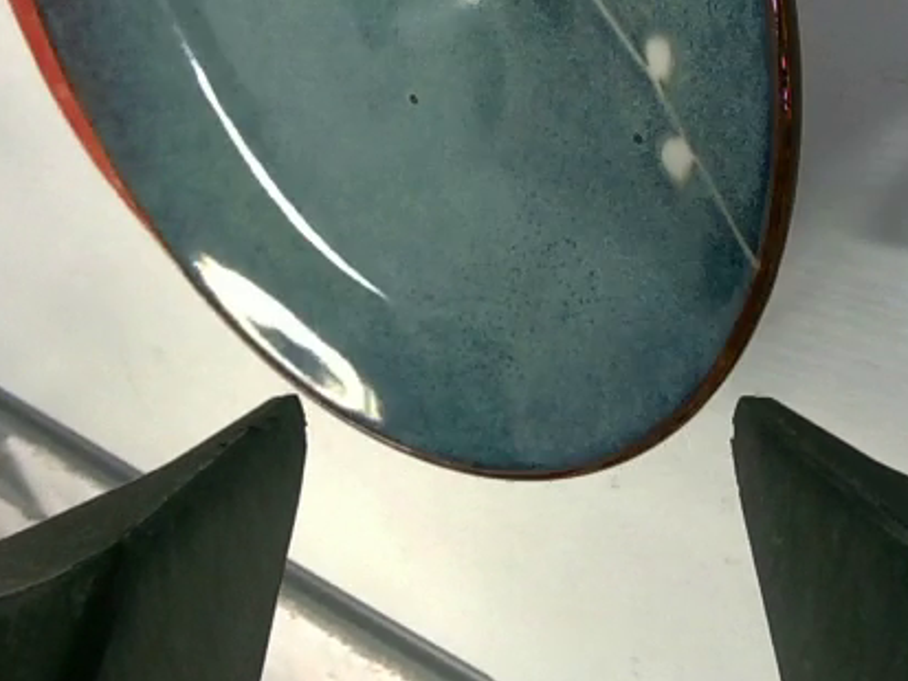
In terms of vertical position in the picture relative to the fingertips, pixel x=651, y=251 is further up.
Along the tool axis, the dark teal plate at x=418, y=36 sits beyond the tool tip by 7.4 cm.
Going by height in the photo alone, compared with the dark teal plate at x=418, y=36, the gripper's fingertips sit lower.
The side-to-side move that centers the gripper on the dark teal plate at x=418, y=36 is 1.9 cm left.
